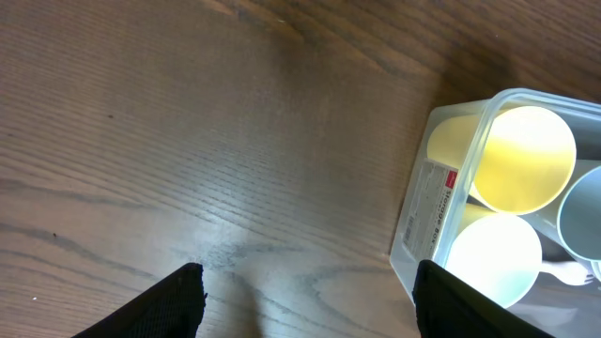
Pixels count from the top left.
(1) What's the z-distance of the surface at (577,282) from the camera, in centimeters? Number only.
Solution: 32.3
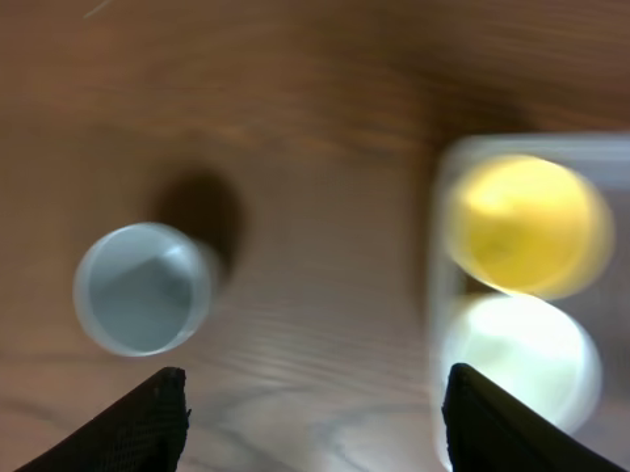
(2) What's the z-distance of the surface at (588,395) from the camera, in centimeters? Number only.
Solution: 31.5
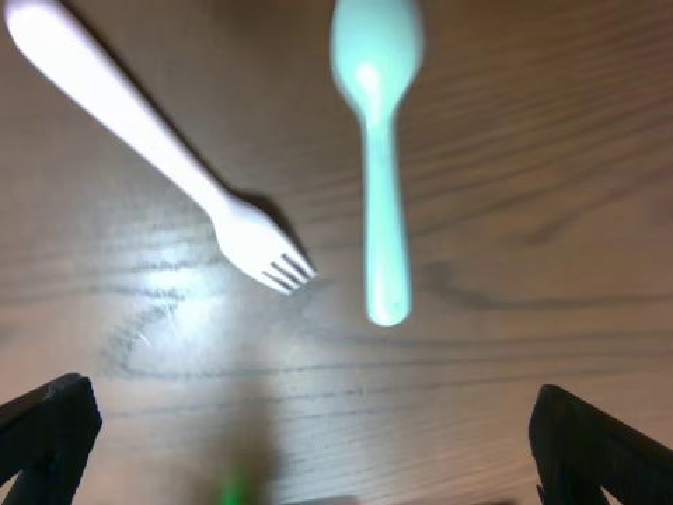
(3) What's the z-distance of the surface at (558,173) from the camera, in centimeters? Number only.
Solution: 21.6
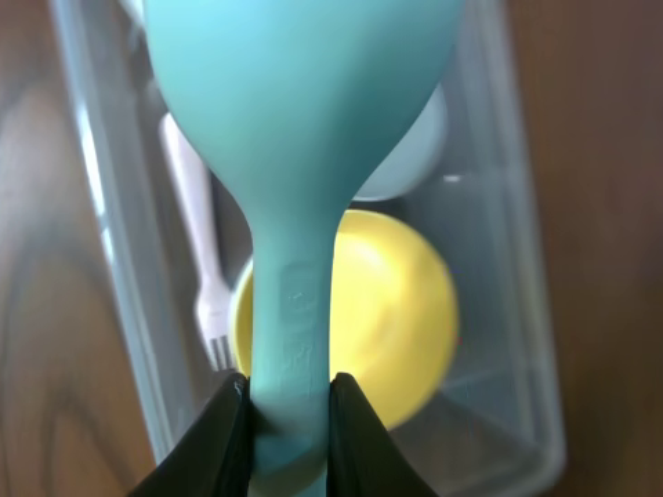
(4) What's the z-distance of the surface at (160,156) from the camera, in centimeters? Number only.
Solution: 26.2
